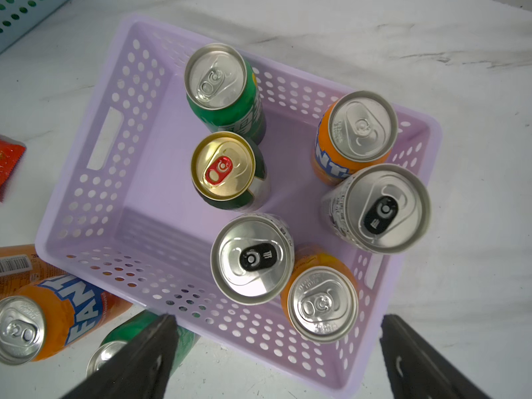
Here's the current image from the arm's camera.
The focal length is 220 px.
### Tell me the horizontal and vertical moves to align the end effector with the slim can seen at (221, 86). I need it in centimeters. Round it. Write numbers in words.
five centimetres left / eight centimetres up

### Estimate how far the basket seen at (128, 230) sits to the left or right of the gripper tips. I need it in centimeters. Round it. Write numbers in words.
twenty-one centimetres left

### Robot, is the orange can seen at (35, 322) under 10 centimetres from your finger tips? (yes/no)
no

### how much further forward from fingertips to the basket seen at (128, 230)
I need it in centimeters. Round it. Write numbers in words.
nineteen centimetres

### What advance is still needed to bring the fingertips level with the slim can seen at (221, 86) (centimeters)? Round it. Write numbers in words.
fifteen centimetres

